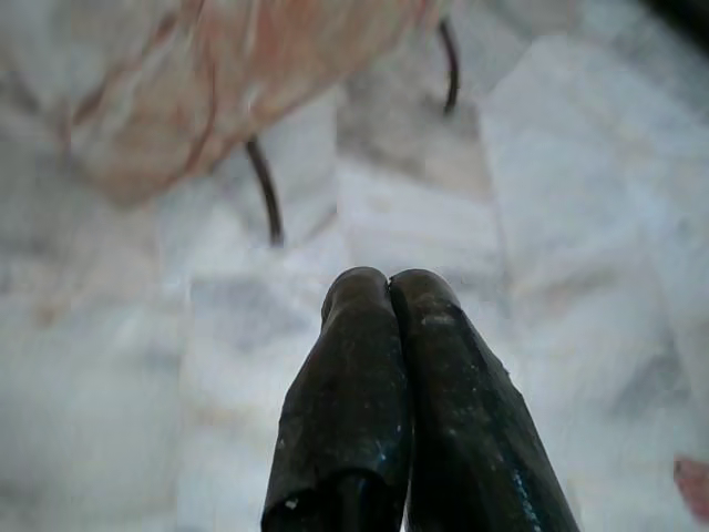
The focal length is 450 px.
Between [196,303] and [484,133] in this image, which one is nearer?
[196,303]

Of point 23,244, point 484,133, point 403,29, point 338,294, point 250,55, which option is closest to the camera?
point 338,294

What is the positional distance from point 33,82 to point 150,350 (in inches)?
17.36

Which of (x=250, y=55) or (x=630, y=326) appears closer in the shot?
(x=250, y=55)

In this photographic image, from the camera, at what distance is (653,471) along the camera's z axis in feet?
2.509

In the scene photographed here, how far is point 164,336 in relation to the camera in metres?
0.676

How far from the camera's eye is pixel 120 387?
63.8cm

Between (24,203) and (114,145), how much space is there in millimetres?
546

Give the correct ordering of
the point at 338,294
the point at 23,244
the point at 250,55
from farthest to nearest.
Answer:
the point at 23,244, the point at 250,55, the point at 338,294

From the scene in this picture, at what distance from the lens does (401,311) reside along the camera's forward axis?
75 mm

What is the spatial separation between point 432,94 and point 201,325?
655 millimetres

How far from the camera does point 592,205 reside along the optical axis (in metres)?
0.903

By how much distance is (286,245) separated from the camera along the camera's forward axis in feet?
2.512

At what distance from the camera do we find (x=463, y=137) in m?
0.913

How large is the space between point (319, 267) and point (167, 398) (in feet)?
1.000

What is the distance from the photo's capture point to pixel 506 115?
958 millimetres

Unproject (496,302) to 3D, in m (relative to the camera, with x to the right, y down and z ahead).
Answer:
(0.260, 0.077, 0.797)

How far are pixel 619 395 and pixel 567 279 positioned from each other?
22.1cm

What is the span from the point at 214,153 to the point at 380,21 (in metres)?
0.272

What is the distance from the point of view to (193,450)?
2.041 feet

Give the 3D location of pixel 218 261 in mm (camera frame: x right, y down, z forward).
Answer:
(-219, 4, 738)

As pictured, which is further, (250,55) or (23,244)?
(23,244)

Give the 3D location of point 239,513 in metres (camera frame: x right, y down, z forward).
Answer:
(-0.151, 0.345, 0.601)
